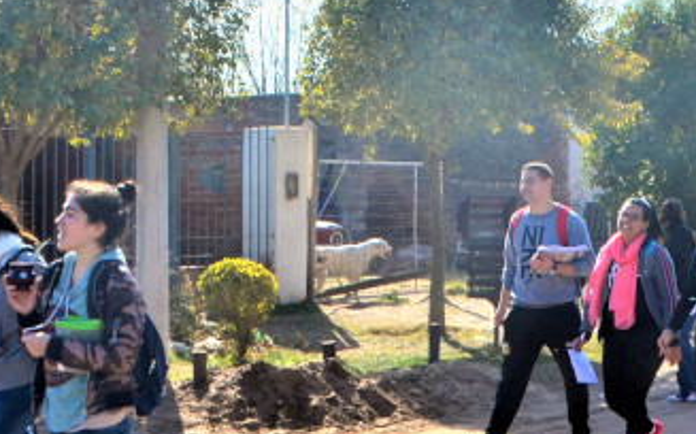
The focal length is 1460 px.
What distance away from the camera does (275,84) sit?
1749 inches

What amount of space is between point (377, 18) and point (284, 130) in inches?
167

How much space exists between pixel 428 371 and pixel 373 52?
16.0ft

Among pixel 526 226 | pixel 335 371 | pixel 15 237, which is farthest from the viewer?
pixel 335 371

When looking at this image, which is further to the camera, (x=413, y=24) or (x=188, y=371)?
(x=413, y=24)

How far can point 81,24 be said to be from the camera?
1076cm

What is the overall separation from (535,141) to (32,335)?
2575 centimetres

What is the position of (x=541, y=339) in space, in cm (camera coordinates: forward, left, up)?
(915, -122, -77)

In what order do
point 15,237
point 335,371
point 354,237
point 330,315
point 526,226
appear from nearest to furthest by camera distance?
point 15,237, point 526,226, point 335,371, point 330,315, point 354,237

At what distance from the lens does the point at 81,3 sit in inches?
427

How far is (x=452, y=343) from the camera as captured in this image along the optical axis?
15681 millimetres

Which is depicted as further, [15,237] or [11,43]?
[11,43]

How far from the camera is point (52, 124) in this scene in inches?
445

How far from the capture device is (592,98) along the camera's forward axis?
16.8m

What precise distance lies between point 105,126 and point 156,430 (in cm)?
242

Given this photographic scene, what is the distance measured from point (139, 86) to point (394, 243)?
17.0m

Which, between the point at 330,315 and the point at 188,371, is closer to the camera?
the point at 188,371

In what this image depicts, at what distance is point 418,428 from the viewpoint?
1072cm

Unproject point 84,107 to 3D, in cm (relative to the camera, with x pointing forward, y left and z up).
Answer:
(1077, 192, 79)

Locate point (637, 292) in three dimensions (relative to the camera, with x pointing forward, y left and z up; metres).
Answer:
(8.74, -1.75, -0.45)

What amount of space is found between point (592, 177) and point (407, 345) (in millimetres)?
7957

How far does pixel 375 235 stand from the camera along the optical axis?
28.0 metres

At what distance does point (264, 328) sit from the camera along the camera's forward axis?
56.1ft
